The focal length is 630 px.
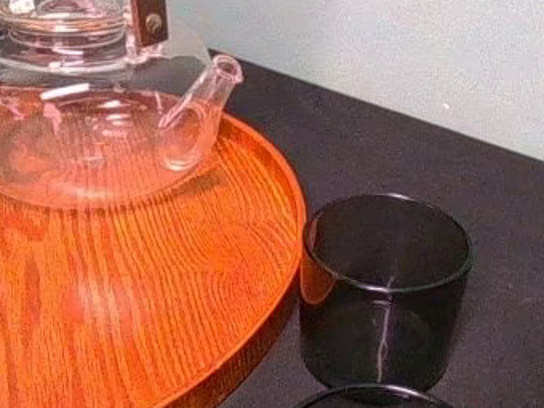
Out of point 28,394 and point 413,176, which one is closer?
point 28,394

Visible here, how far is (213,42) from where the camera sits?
59.1cm

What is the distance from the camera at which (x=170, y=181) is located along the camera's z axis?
34.8cm

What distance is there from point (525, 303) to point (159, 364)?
171 mm

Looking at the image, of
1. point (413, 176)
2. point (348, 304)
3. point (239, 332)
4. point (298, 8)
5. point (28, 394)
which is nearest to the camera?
point (348, 304)

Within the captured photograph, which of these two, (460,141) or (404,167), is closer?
(404,167)

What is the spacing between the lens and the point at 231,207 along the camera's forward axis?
35.4cm

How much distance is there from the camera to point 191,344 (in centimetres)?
26.3

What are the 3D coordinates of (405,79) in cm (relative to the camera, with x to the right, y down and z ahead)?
(10.0, -9.2, 47.3)

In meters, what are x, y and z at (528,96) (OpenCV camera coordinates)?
(0.171, -0.072, 0.413)

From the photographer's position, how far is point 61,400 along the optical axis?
23.8 cm

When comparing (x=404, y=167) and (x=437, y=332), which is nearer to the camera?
(x=437, y=332)

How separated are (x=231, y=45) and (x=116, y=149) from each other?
27.8 cm

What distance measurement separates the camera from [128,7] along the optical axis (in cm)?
33.5

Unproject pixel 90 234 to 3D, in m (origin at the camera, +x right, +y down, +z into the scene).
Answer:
(-0.091, 0.016, 0.333)

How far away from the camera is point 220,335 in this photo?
0.27m

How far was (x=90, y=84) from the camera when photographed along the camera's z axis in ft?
1.05

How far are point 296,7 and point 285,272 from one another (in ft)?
0.93

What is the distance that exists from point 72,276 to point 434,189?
0.687 feet

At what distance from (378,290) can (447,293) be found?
0.088 ft

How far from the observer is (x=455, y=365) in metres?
0.26

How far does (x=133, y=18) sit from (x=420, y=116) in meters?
0.24

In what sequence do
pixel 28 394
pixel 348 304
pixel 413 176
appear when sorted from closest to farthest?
pixel 348 304 < pixel 28 394 < pixel 413 176
